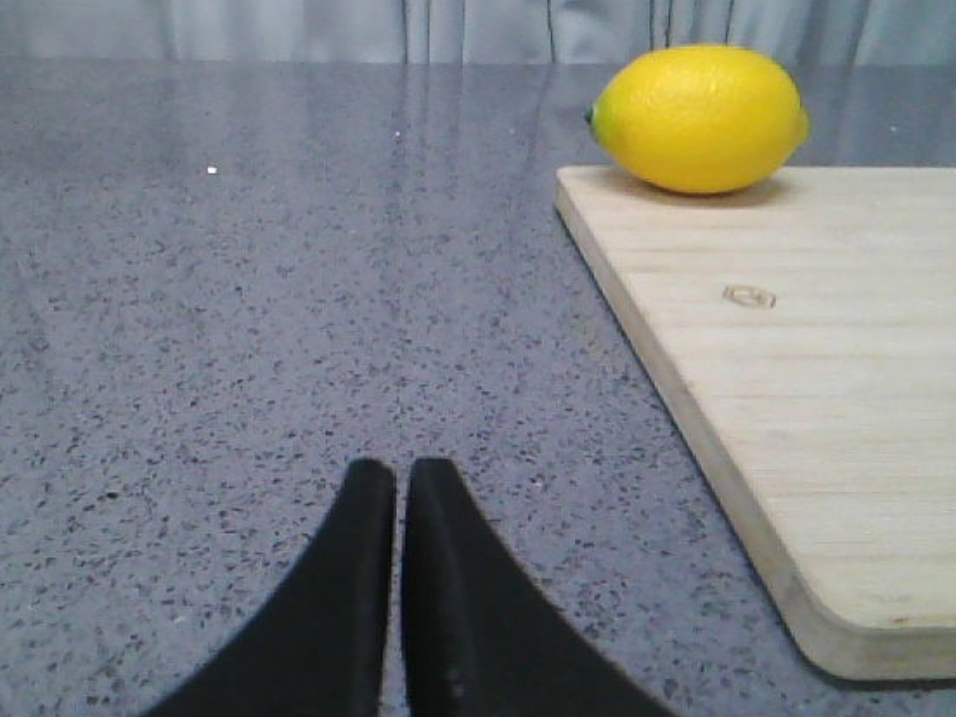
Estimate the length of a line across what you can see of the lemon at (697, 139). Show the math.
Physical size ≈ 6.2 cm
Endpoints: (697, 45), (697, 193)
Size in pixels = 193 - 45 = 148 px
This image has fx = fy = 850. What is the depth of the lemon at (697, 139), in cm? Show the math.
Depth = focal length × physical size / size in pixels = 850 × 6.2 / 148 = 35.6 cm
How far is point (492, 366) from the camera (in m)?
0.28
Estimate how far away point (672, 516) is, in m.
0.22
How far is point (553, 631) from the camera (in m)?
0.07
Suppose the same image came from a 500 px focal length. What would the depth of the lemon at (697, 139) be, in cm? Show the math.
Depth = focal length × physical size / size in pixels = 500 × 6.2 / 148 = 20.9 cm
